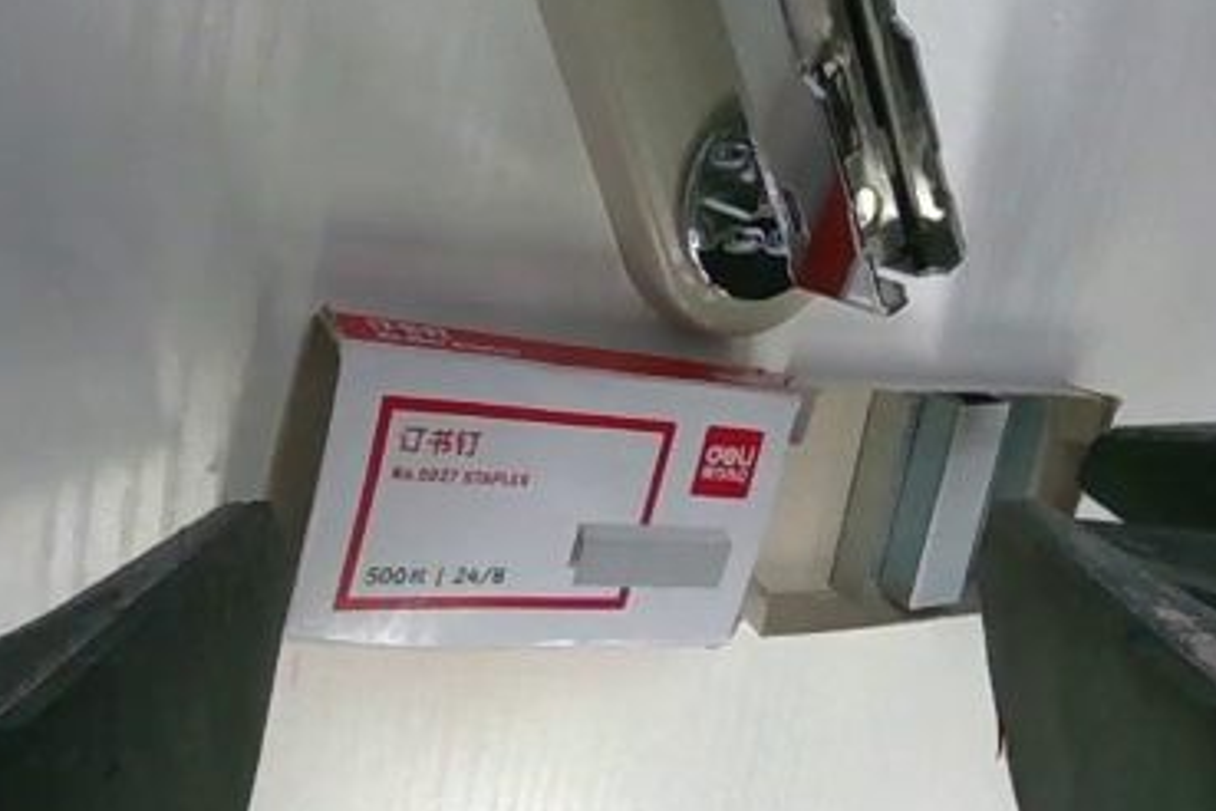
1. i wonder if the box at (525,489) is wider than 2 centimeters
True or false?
True
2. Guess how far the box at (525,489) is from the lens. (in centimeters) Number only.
17.6
